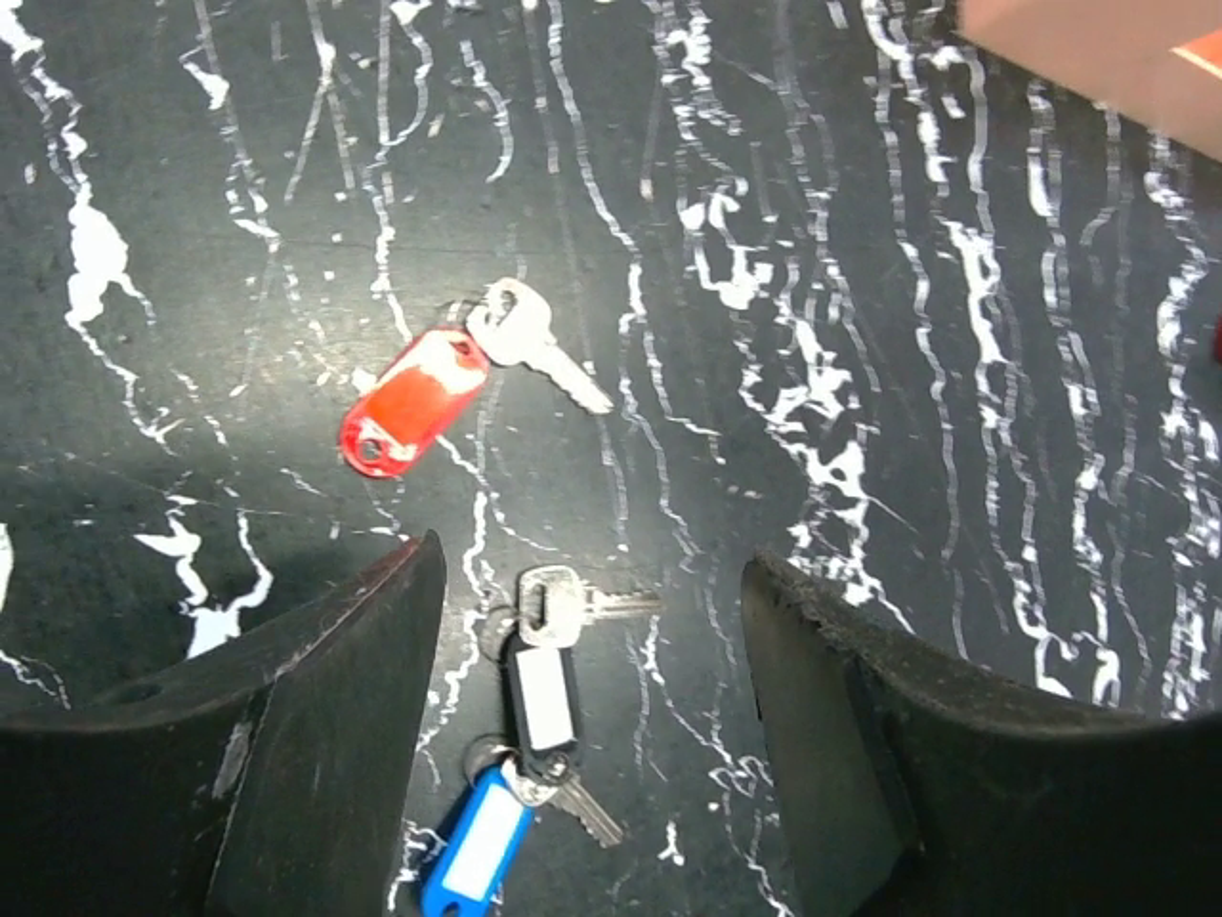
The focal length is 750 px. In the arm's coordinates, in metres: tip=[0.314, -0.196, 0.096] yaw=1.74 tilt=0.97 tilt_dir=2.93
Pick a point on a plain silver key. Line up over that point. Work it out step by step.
Plain silver key: at (510, 323)
Going straight down, the gripper lands at: (459, 528)
Offset right in the picture ≈ 0.014 m
Offset up in the picture ≈ 0.060 m
Picture right, in the arm's axes = (cos(yaw), sin(yaw)) = (cos(1.74), sin(1.74)) = (-0.168, 0.986)
Picture up, in the arm's axes = (-sin(yaw), cos(yaw)) = (-0.986, -0.168)
Move = offset right × picture right + offset up × picture up = 0.014 × (-0.168, 0.986) + 0.060 × (-0.986, -0.168) = (-0.062, 0.004) m
Target = tip + move = (0.314, -0.196) + (-0.062, 0.004) = (0.252, -0.192) m
Length of the move = √((-0.062)² + 0.004²) = 0.062 m
Lined up already (within 0.02 m)? 0.062 ≥ 0.02, so no
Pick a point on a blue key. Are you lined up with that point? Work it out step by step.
Blue key: at (464, 879)
Going straight down, the gripper lands at: (459, 528)
Offset right in the picture ≈ 0.000 m
Offset up in the picture ≈ -0.100 m
Picture right, in the arm's axes = (cos(yaw), sin(yaw)) = (cos(1.74), sin(1.74)) = (-0.168, 0.986)
Picture up, in the arm's axes = (-sin(yaw), cos(yaw)) = (-0.986, -0.168)
Move = offset right × picture right + offset up × picture up = 0.000 × (-0.168, 0.986) + (-0.100) × (-0.986, -0.168) = (0.099, 0.017) m
Target = tip + move = (0.314, -0.196) + (0.099, 0.017) = (0.413, -0.179) m
Length of the move = √(0.099² + 0.017²) = 0.100 m
Lined up (within 0.02 m)? 0.100 ≥ 0.02, so no
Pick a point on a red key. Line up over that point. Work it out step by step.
Red key: at (440, 373)
Going straight down, the gripper lands at: (459, 528)
Offset right in the picture ≈ -0.008 m
Offset up in the picture ≈ 0.045 m
Picture right, in the arm's axes = (cos(yaw), sin(yaw)) = (cos(1.74), sin(1.74)) = (-0.168, 0.986)
Picture up, in the arm's axes = (-sin(yaw), cos(yaw)) = (-0.986, -0.168)
Move = offset right × picture right + offset up × picture up = -0.008 × (-0.168, 0.986) + 0.045 × (-0.986, -0.168) = (-0.043, -0.015) m
Target = tip + move = (0.314, -0.196) + (-0.043, -0.015) = (0.271, -0.211) m
Length of the move = √((-0.043)² + (-0.015)²) = 0.046 m
Lined up already (within 0.02 m)? 0.046 ≥ 0.02, so no
